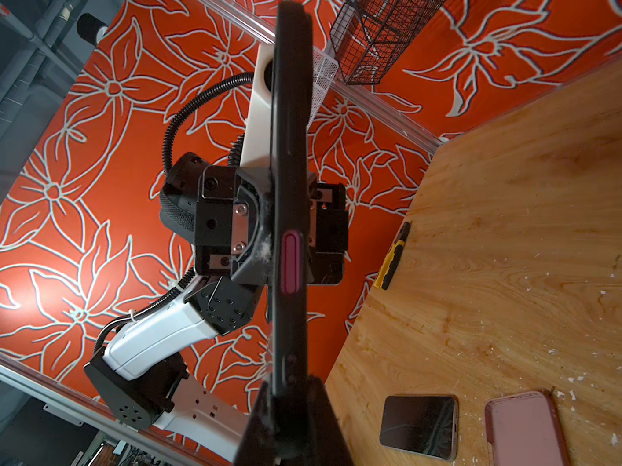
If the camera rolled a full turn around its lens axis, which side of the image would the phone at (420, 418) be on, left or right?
Right
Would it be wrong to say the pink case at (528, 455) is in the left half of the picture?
Yes
